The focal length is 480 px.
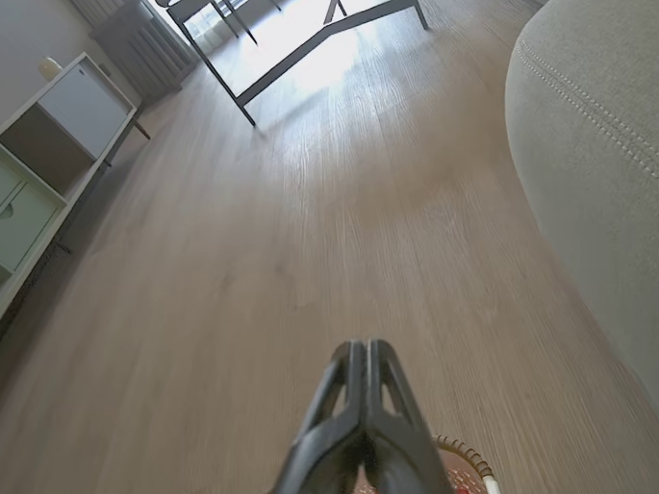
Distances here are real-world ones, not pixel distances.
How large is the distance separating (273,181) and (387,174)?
1.378 ft

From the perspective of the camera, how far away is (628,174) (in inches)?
10.77

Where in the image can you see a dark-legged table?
[296, 55]

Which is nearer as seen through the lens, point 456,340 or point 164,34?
point 456,340

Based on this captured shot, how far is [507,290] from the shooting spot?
25.40 inches

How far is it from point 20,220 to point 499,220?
5.254 ft

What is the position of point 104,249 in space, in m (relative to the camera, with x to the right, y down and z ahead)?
(-0.832, 0.012, 1.821)

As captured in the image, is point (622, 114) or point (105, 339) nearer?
point (622, 114)

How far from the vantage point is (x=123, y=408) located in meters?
1.022

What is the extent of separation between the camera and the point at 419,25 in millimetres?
1501

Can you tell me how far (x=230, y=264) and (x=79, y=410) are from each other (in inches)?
19.23

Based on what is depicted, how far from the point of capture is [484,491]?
35.8 centimetres

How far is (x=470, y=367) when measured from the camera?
0.597 m

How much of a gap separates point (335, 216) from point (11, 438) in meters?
1.032

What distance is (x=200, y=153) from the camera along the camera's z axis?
75.90 inches

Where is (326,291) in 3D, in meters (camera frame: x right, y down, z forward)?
(-0.004, 0.084, 0.884)

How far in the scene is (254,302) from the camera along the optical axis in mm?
1001

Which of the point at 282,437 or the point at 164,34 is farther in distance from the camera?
the point at 164,34
